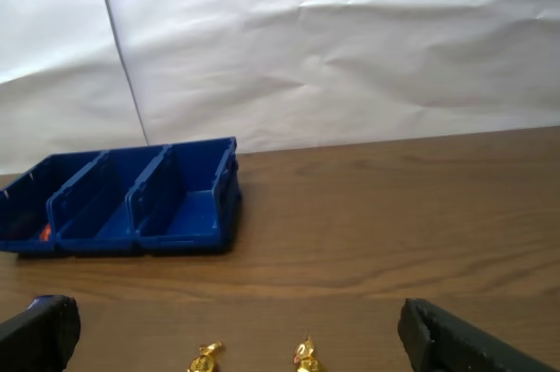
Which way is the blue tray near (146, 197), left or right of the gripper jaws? For alignment with the blue tray near (146, 197), the direction of travel is left.
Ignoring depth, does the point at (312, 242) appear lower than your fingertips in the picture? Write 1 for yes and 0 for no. 0.
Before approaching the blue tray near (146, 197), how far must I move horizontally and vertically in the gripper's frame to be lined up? The alignment correction needed for the blue tray near (146, 197) in gripper coordinates is 116mm left and 119mm down.
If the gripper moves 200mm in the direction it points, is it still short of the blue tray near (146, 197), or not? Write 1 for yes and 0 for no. 1
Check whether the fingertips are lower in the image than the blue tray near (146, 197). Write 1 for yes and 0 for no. 1.
